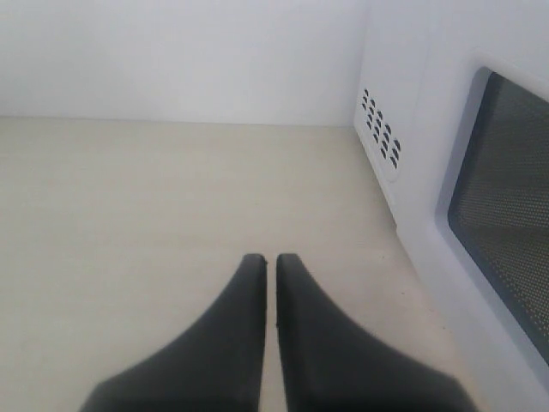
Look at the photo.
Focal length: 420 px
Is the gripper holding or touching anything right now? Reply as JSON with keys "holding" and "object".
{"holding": false, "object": null}

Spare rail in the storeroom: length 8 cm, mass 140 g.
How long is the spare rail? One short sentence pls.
The spare rail is 8 cm long.

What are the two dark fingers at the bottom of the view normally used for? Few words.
Gripping and picking up objects

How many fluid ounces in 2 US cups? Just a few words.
16 US fluid ounces

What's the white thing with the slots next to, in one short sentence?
It's next to the bare beige surface, on its right side.

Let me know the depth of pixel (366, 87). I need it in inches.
21.3 inches

